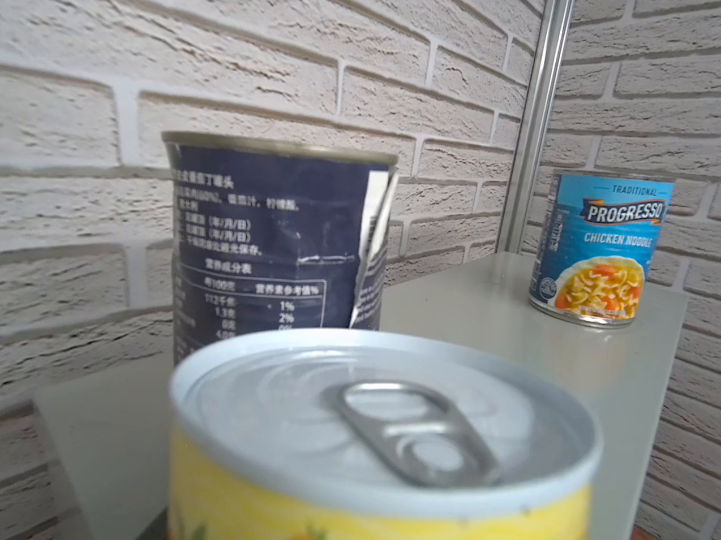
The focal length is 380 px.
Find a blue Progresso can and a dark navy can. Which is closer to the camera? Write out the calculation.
Blue Progresso can: pixel (599, 249), depth ≈ 29.7 cm
Dark navy can: pixel (279, 234), depth ≈ 10.7 cm
Comparison: 10.7 < 29.7
Answer: dark navy can
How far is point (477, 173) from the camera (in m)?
0.577
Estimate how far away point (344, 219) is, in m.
0.113
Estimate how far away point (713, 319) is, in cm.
51.2
